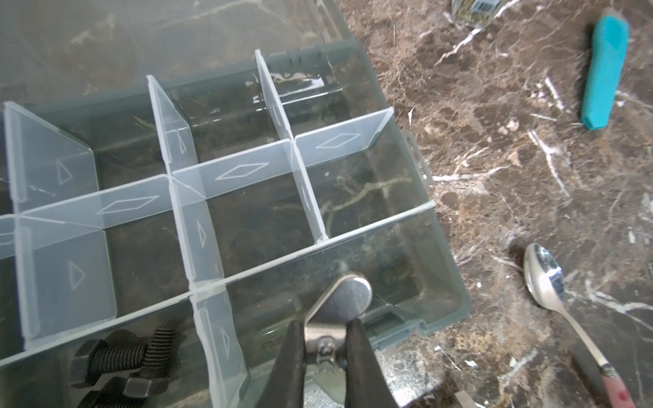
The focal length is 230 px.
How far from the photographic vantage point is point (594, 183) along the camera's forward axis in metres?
0.23

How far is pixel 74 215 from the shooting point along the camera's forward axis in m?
0.13

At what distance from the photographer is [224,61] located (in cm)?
21.5

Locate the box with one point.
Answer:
(430, 272)

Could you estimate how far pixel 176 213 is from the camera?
12.3 cm

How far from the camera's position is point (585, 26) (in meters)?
0.28

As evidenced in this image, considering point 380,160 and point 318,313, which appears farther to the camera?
point 380,160

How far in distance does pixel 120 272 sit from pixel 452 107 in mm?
315

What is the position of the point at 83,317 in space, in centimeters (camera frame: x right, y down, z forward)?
(-14.0, 6.2, 13.3)

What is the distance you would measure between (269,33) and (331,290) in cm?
24.3

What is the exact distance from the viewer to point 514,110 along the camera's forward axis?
23.9 cm

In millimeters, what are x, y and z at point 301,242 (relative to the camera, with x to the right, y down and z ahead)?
(-18, 29, 182)

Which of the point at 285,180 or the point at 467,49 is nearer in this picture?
the point at 285,180

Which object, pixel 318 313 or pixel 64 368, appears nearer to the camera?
pixel 318 313

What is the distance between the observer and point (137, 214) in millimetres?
162

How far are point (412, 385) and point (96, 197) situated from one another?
0.766 ft

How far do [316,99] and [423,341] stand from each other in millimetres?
211

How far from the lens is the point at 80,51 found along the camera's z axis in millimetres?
201
